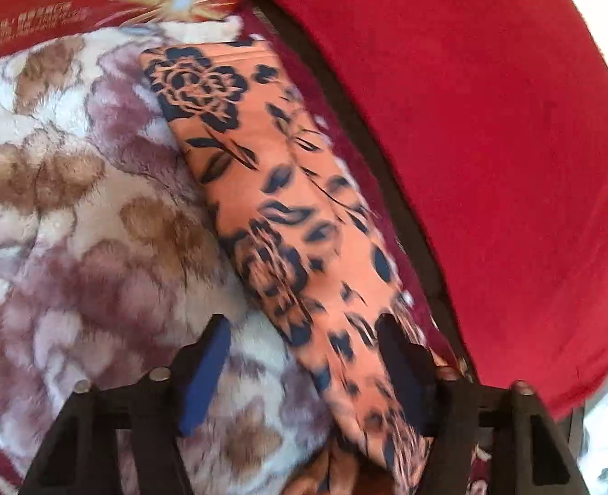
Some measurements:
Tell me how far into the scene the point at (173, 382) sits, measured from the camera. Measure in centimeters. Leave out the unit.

6.6

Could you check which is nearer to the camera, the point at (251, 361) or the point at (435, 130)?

point at (251, 361)

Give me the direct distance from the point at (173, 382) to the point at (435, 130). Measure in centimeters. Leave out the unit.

26.0

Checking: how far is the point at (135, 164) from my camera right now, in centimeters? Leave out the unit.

10.0

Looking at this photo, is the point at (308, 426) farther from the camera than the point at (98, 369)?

Yep.

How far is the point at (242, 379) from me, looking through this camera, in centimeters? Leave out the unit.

10.9

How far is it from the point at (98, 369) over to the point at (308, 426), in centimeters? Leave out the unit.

10.3

